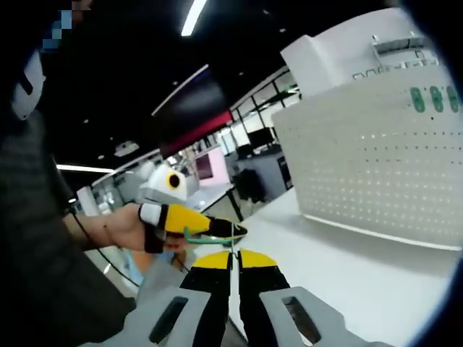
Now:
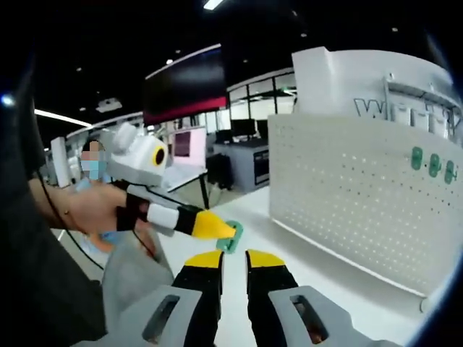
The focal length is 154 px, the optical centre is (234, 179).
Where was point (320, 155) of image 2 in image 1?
[328, 136]
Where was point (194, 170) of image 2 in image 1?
[221, 188]
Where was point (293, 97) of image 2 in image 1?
[297, 94]
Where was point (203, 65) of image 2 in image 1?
[199, 88]
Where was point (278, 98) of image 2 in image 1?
[284, 100]
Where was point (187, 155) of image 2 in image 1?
[211, 175]
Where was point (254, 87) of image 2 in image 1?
[259, 96]
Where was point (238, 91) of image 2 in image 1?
[245, 104]
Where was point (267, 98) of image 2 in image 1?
[274, 103]
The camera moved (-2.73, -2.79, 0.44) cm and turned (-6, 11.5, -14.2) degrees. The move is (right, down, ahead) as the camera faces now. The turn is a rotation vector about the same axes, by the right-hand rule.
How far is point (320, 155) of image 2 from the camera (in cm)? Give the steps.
Match in image 1: (328, 136)
Lens distortion: too large to triangulate
Depth by eye ≈ 33.2 cm
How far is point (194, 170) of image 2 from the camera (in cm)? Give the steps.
Match in image 1: (221, 188)
Lens distortion: small
Without the rotation = (221, 188) rotated by (6, -11.5, 14.2) degrees = (189, 164)
Disparity in y = 164 − 170 = -6 px, too small to triangulate
Depth by eye ≈ 81.9 cm
